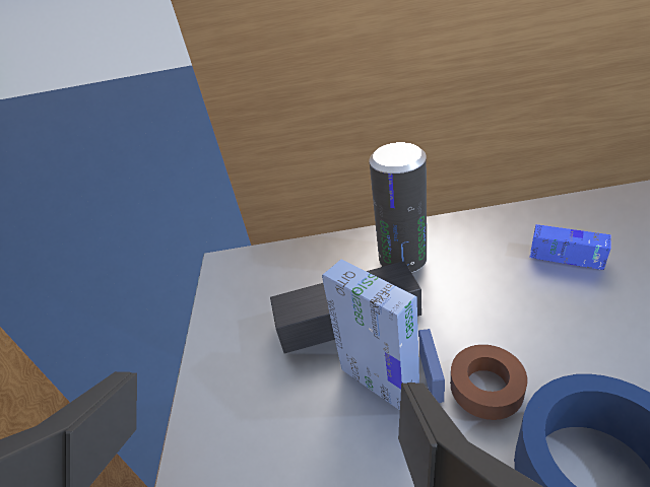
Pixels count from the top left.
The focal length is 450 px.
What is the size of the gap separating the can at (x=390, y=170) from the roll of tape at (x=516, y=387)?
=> 12 centimeters
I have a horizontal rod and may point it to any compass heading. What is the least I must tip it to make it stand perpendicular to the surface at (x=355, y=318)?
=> 0 deg
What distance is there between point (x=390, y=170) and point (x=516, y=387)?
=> 21 centimeters
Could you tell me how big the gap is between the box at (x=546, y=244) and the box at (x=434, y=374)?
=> 16 centimeters
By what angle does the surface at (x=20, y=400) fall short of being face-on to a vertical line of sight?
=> 90 deg
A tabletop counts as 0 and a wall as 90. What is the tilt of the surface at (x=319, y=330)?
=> 90 deg
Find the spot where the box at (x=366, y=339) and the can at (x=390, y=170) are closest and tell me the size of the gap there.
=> 11 centimeters
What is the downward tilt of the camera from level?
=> 39 deg
